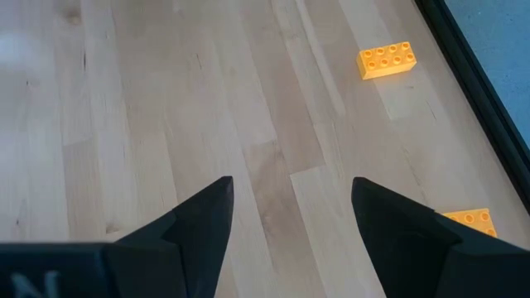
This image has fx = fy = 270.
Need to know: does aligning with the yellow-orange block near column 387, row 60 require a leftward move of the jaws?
no
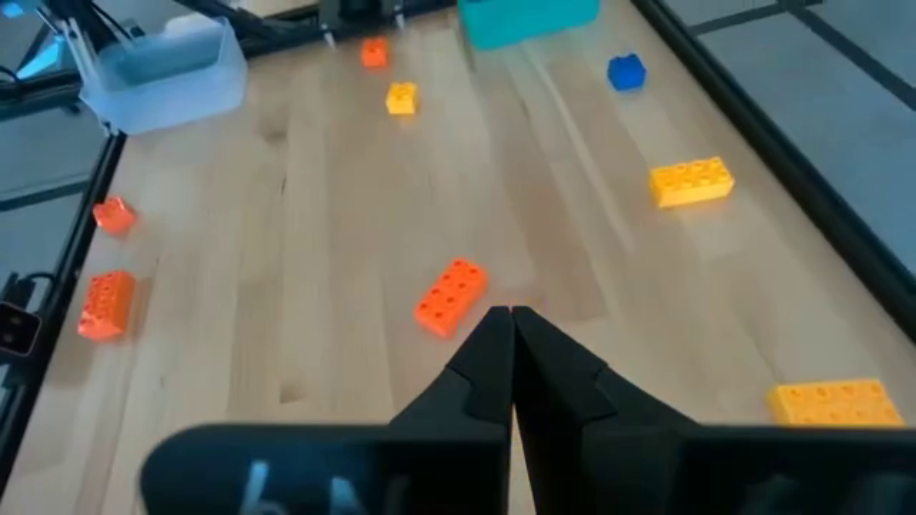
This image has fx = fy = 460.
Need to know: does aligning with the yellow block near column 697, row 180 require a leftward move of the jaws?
no
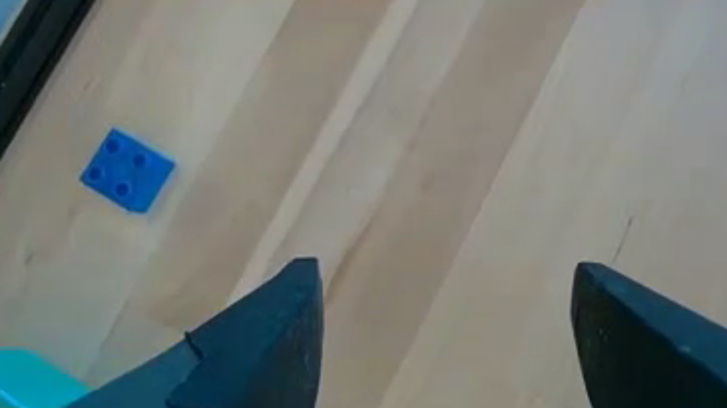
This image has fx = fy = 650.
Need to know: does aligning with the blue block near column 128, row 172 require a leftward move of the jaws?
yes
